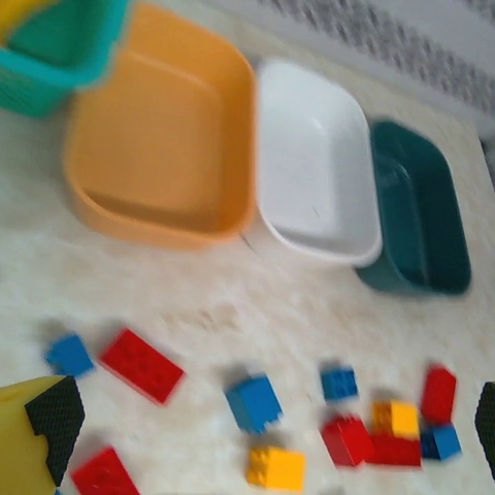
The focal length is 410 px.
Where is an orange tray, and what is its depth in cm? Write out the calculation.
Location: (160, 144)
Endpoints: (69, 124), (255, 126)
Apparent size = sqrt((255 - 69)^2 + (126 - 124)^2) = 186 px
True size: about 17.6 cm
Distance from the camera = focal length * true size / apparent size = 410 * 17.6 / 186 = 38.8 cm
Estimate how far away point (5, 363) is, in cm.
29.7
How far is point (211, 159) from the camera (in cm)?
45.3
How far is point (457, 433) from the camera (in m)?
0.513
